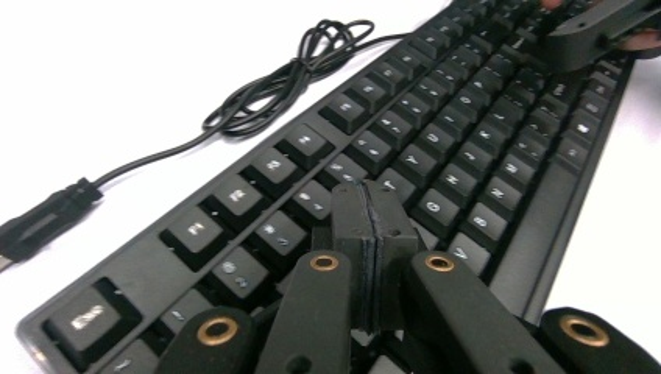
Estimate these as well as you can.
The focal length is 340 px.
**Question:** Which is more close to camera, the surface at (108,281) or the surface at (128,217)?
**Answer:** the surface at (108,281)

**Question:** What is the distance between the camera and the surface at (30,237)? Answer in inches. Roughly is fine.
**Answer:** 5 inches

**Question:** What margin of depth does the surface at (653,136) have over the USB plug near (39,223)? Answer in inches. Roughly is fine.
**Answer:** 4 inches

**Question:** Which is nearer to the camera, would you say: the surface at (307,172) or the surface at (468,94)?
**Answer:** the surface at (307,172)

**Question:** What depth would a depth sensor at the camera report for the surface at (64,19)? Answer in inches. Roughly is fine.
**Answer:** 8 inches

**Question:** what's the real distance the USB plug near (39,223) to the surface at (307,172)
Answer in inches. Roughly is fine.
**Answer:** 4 inches

